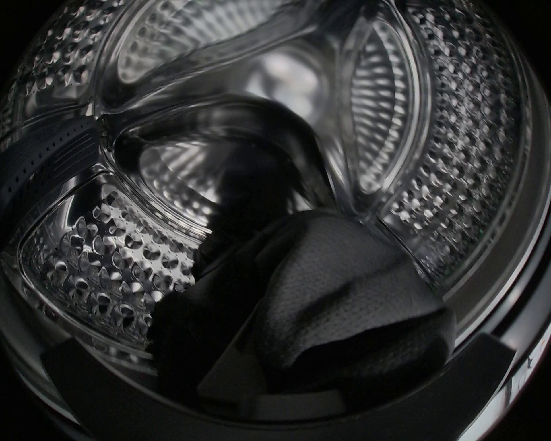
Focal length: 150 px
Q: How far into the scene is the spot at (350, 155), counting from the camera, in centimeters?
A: 17.0 centimeters
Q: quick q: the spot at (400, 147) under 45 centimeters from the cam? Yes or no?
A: yes
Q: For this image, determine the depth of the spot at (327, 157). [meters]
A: 0.168 meters
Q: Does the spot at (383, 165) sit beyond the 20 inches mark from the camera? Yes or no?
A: no
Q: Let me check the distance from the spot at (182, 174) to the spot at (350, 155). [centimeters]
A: 22.2 centimeters
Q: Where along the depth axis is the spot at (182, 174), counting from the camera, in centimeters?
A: 17.7 centimeters
